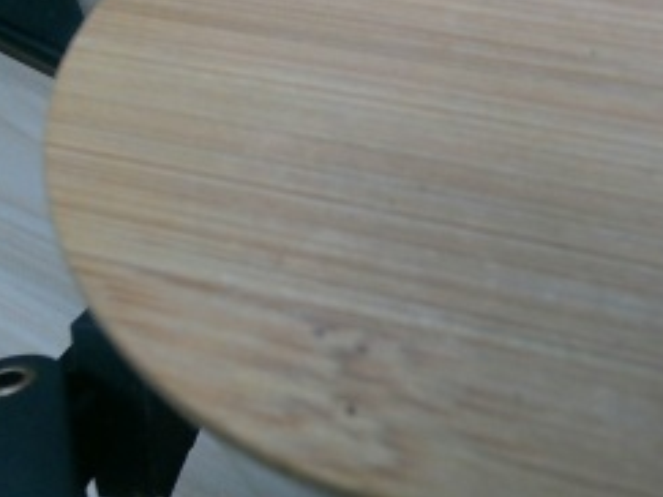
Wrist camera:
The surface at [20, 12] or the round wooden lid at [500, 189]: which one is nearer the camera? round wooden lid at [500, 189]
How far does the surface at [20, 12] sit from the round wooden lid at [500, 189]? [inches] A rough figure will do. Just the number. 9
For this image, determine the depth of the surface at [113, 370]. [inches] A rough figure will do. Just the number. 3
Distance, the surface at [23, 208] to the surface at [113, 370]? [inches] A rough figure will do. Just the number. 6
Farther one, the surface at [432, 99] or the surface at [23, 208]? surface at [23, 208]
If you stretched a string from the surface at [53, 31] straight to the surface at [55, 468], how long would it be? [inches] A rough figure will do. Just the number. 8
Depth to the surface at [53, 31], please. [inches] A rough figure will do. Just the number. 9
